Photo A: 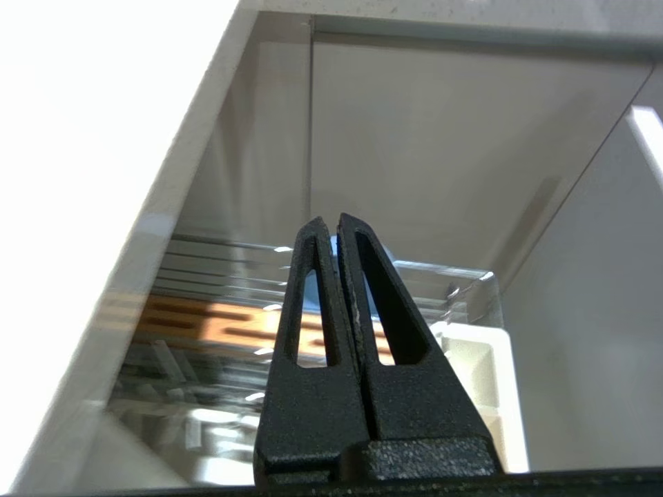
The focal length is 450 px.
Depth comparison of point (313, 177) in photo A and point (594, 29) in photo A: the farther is point (313, 177) in photo A.
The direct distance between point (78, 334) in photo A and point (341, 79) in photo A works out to 0.376 meters.
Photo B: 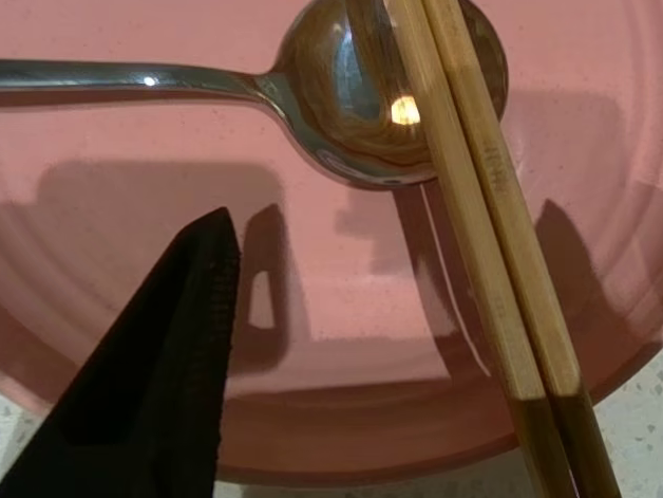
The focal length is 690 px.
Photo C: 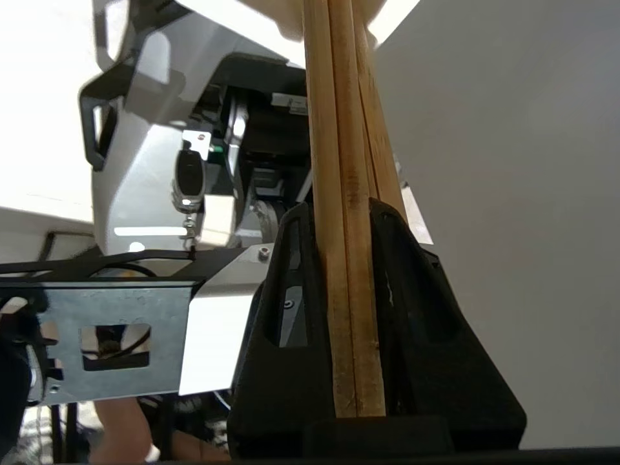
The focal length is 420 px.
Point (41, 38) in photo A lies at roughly 0.278 meters from the camera.
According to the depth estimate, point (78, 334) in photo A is 0.146 meters from the camera.
